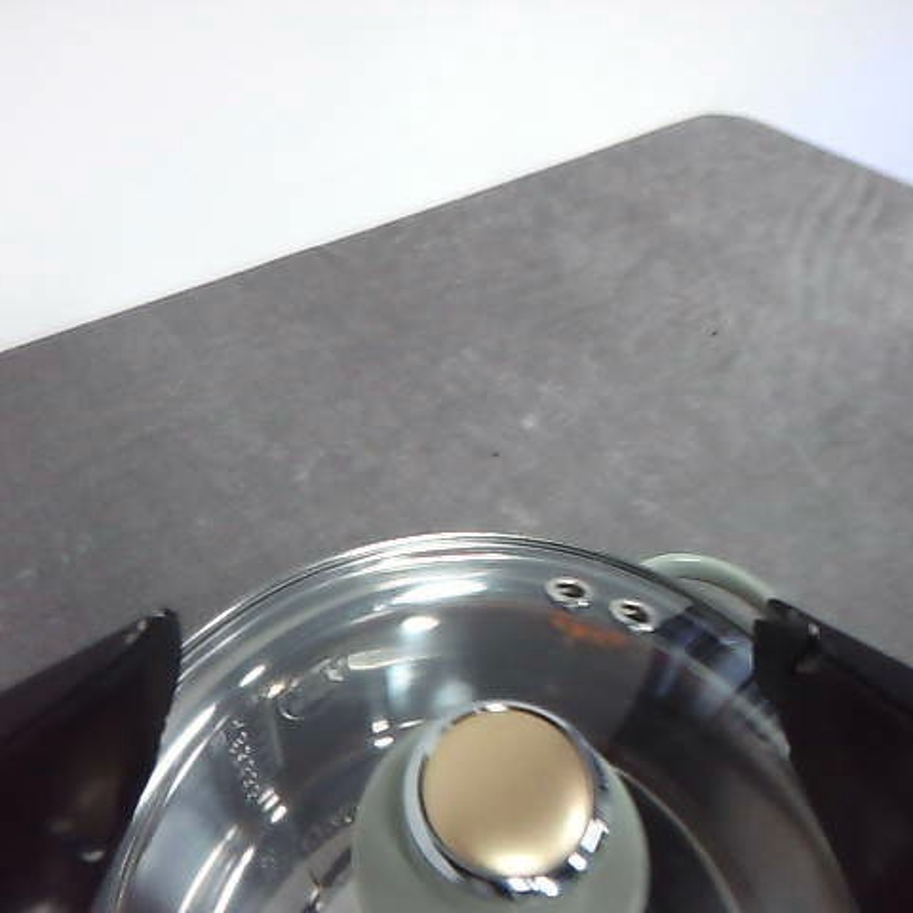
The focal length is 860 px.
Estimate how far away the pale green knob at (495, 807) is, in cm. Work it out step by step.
Real size ≈ 6.8 cm
Opposite edges: (360, 807), (634, 807)
Size in the image = 634 - 360 = 274 px
Distance = focal length * real size / size in the image = 860 * 6.8 / 274 = 21.3 cm
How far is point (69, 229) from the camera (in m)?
0.609
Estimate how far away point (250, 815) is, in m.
0.286
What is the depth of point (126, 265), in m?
0.653
